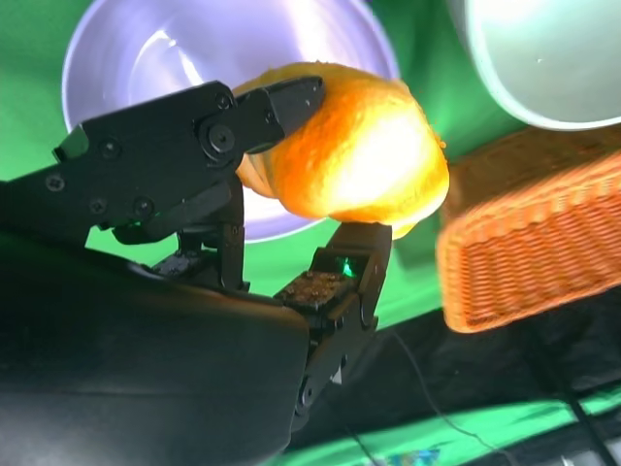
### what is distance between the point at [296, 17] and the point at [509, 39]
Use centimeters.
13.5 cm

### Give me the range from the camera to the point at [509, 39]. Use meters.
0.233 m

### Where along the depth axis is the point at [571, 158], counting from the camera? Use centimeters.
24.6 cm

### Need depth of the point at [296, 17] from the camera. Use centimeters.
20.6 cm

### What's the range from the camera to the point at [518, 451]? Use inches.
34.9 in

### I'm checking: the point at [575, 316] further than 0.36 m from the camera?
Yes

